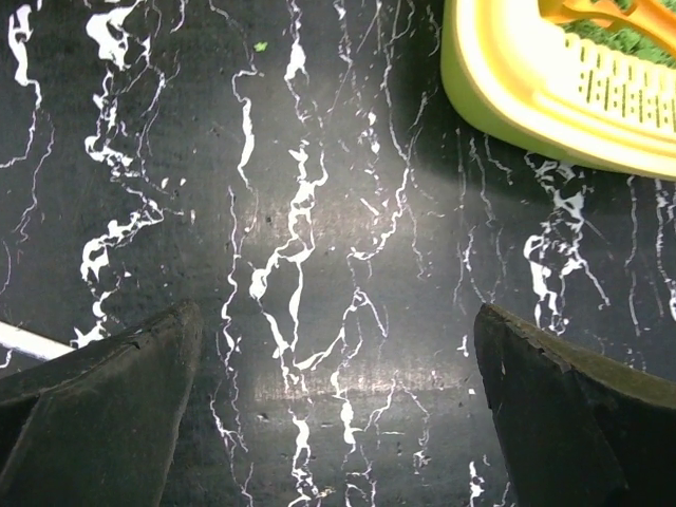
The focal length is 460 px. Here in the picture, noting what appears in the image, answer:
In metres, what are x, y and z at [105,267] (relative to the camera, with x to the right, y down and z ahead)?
(-0.151, 0.009, 0.296)

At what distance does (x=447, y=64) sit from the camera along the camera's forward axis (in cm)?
31.6

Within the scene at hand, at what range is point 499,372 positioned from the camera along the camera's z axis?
4.93 inches

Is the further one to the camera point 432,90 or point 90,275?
point 432,90

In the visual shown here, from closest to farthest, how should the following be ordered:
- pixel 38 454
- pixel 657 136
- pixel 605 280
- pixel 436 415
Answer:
pixel 38 454, pixel 657 136, pixel 436 415, pixel 605 280

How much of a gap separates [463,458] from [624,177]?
270 mm

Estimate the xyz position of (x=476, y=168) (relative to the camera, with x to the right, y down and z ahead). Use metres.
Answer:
(0.108, -0.066, 0.355)

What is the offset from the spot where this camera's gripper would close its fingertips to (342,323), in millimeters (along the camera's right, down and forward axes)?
(4, 31, 177)

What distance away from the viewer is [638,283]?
380 millimetres

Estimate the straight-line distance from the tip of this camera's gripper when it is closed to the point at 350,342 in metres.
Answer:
0.18

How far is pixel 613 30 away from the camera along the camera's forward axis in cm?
32.9

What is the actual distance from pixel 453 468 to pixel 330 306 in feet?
0.50

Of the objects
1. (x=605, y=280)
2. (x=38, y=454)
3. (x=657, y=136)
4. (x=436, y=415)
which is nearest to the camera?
(x=38, y=454)

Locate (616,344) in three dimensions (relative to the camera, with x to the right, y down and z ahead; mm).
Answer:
(231, 76, 372)

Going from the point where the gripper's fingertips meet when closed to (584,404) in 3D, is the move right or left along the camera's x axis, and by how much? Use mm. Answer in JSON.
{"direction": "right", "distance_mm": 45}

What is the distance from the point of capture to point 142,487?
106 mm

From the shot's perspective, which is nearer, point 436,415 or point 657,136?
point 657,136

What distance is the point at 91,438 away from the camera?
85 millimetres

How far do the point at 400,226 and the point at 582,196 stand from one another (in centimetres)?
16.2

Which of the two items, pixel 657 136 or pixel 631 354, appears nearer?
pixel 657 136

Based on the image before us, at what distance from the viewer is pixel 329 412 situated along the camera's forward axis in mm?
320

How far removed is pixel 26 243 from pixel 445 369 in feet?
0.97

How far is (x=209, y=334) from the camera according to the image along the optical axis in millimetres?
307

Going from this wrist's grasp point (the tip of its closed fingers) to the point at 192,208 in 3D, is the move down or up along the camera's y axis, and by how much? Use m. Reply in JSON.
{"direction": "up", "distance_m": 0.049}

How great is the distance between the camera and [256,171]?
0.32m

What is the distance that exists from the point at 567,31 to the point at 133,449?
407mm

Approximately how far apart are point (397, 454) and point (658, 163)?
10.43 inches
